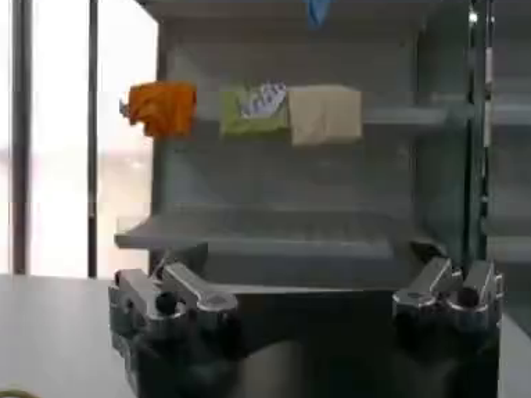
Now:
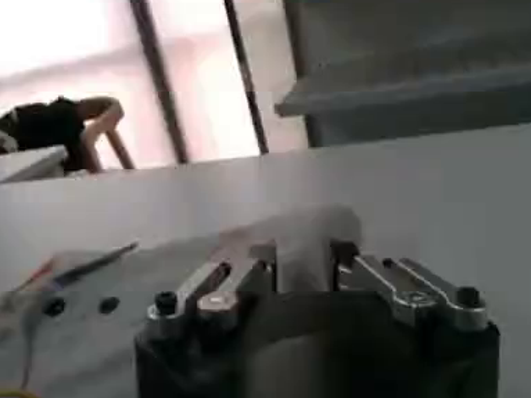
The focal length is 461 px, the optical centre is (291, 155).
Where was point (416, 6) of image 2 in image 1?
[264, 174]
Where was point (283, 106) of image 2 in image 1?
[124, 237]
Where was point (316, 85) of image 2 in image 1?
[163, 224]
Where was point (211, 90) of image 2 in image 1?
[69, 208]
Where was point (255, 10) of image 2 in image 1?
[131, 145]
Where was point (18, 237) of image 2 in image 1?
out of view
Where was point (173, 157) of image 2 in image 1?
[11, 266]
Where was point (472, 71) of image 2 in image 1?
[288, 238]
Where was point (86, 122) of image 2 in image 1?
out of view
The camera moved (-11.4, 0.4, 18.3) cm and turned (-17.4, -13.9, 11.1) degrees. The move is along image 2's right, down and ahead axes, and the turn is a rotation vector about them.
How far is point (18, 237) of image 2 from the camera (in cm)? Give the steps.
Match in image 1: out of view, so can't triangulate
Estimated depth ≈ 55.5 cm
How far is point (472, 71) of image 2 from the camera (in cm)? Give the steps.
Match in image 1: (288, 238)
Lens distortion: small
Corrected for the turn = (288, 238) rotated by (17.4, 13.9, -11.1) degrees = (404, 85)
Disparity in x = 404 - 472 = -68 px
Pixels from centre = 404 - 291 = 113 px
Depth = (focal length × move right - pixels from centre × move ahead) / disparity = (461 × (-11.4) - 113 × 18.3) / (-68) = (-5255.4 - 2067.9) / (-68) = -7323.3 / (-68) = 107.7 cm
